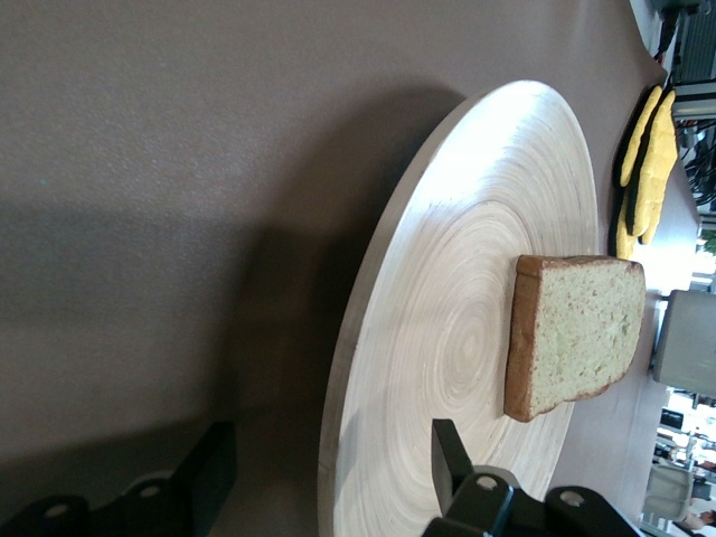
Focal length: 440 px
(1) Tell me which of the bread at column 577, row 329 and the plate at column 448, row 280 is more distant from the lens. Answer in a sentence.
Solution: It's the bread.
(2) How far into the scene is the point at column 440, row 135, counting from the camera? In cm, please. A rough figure will do. Answer in a sentence.
Solution: The depth is 16 cm.
(3) Check whether the distance from the camera to the point at column 270, row 283 is below 7 cm. (Y/N)
Solution: N
(4) Which is more close to camera, the point at column 690, row 380 or the point at column 65, row 271? Answer in a sentence.
Solution: It looks like the point at column 65, row 271 is nearer.
(5) Need to know the nearer one: the point at column 149, row 440 or the point at column 318, row 236. Answer in a sentence.
Solution: It's the point at column 149, row 440.
